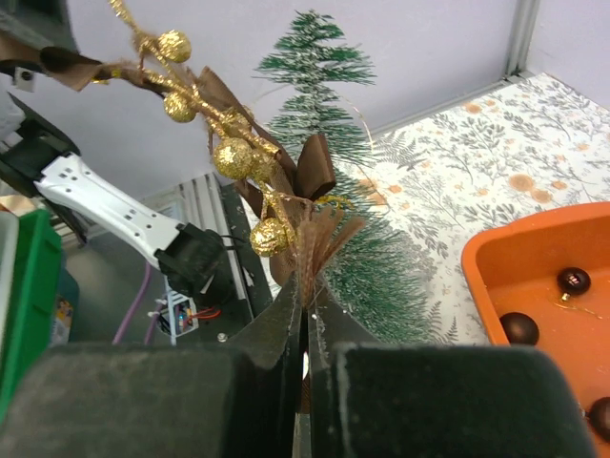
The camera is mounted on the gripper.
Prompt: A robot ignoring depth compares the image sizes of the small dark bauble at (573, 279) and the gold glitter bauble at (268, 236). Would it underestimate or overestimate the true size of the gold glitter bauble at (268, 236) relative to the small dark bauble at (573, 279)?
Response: Overestimate.

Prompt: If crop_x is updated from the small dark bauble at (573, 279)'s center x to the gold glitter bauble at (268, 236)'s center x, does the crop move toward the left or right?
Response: Left.

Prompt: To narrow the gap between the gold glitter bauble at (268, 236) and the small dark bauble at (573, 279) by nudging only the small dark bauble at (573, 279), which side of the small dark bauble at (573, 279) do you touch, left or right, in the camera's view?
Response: Right.

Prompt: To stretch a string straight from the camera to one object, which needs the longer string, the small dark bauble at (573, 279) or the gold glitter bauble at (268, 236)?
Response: The small dark bauble.

